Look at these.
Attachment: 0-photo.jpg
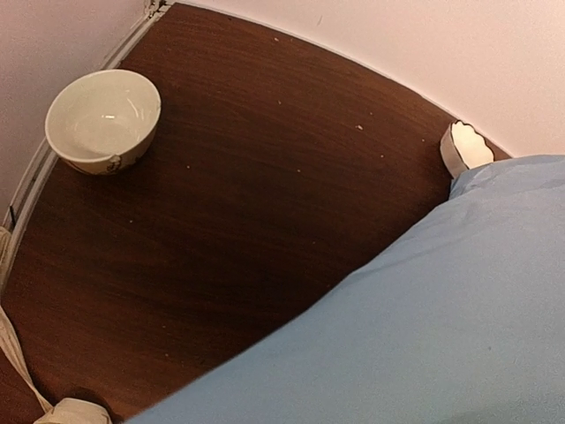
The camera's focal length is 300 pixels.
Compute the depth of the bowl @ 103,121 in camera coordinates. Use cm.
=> 26.7
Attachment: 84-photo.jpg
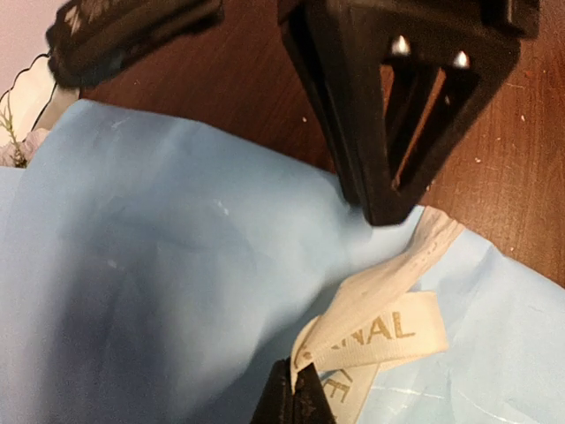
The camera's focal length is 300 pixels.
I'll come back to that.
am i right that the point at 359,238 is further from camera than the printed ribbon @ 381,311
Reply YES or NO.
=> YES
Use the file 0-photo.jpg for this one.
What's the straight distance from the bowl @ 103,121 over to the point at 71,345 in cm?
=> 23.0
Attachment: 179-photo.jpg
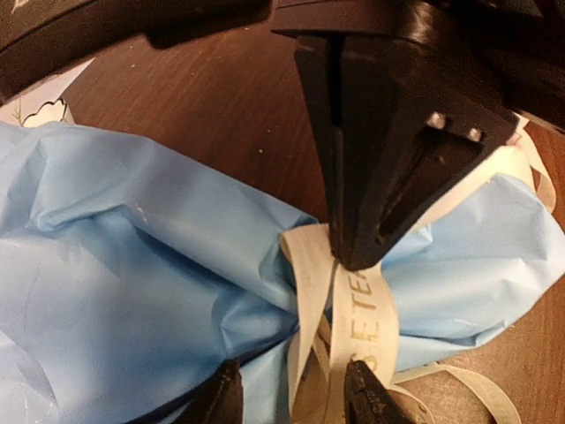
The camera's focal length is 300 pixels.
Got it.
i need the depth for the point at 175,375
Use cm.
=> 10.9
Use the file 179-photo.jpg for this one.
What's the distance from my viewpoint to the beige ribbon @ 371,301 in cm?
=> 10.3
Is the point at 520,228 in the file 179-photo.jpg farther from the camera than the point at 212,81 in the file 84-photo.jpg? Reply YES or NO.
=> NO
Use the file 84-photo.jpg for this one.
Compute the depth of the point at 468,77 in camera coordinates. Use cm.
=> 7.4
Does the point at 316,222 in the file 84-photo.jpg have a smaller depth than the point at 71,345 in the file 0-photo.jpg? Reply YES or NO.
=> YES
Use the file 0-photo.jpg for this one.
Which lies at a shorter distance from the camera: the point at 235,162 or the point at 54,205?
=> point at 54,205
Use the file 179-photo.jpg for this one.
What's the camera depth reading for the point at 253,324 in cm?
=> 13.0
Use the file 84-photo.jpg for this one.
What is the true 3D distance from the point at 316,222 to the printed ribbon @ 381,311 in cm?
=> 4.1
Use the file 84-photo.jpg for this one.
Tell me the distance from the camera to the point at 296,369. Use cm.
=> 8.2
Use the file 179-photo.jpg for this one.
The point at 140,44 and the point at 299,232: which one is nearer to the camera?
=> point at 299,232
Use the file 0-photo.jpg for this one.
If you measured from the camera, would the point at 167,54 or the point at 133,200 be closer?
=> point at 133,200
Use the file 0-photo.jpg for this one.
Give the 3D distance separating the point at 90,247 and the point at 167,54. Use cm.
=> 29.0
